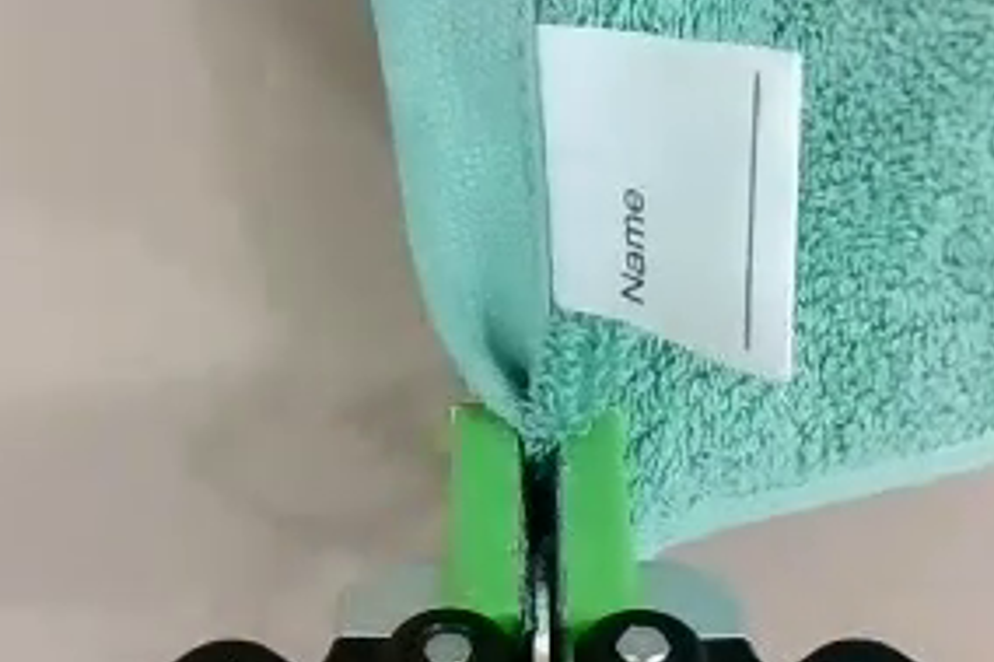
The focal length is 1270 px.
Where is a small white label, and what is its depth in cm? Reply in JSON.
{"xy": [670, 201], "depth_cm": 13.6}
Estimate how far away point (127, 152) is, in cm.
15.9
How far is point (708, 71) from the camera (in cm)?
13.2
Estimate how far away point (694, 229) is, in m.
0.136
